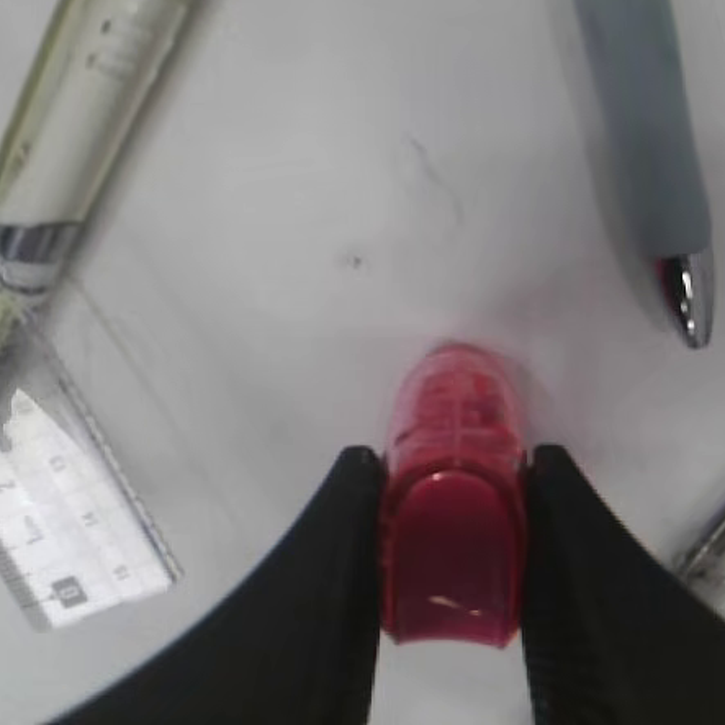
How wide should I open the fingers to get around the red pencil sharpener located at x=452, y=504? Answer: 1.8 cm.
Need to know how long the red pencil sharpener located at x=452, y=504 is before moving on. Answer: 4.5 cm.
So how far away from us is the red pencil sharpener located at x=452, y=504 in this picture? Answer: 10.0 cm.
